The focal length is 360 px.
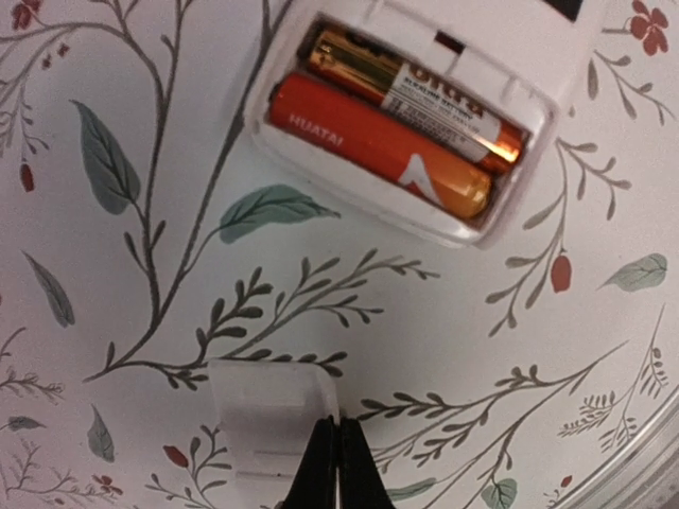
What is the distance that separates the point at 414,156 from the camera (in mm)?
62

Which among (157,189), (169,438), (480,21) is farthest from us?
(169,438)

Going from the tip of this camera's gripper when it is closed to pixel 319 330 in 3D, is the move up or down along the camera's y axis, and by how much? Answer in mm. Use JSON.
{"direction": "up", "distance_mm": 33}

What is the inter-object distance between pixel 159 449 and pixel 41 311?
61 millimetres

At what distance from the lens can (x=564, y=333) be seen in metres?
0.088

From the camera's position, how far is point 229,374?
9.1 cm

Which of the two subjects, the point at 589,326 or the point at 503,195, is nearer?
the point at 503,195

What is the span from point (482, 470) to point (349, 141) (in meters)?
0.117

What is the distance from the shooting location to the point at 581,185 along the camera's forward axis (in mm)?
76

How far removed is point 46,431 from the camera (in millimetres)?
104

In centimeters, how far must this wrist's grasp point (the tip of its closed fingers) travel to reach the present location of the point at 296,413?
1.3

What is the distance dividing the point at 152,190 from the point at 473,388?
0.099m

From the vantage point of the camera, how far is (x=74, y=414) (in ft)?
0.325

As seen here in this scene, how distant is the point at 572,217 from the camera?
0.257ft

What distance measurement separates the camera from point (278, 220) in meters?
0.079

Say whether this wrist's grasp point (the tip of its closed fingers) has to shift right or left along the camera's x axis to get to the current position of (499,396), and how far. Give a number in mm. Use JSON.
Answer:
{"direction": "right", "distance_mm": 48}

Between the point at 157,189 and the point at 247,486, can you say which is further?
the point at 247,486

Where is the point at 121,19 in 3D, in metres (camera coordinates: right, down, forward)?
(-0.051, -0.055, 0.064)

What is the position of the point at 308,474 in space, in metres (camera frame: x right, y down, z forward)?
(-0.006, 0.047, 0.066)

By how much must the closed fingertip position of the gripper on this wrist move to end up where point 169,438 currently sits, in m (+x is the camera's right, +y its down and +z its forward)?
(-0.056, 0.010, 0.007)

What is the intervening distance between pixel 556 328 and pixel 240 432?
97mm

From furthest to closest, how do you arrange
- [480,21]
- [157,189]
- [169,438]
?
[169,438], [157,189], [480,21]

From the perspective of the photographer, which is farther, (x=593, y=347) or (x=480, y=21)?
(x=593, y=347)

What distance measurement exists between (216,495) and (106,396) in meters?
0.055

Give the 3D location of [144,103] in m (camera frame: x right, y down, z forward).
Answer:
(-0.044, -0.033, 0.071)

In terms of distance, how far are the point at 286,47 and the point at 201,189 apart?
3.7cm

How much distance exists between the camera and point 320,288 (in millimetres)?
84
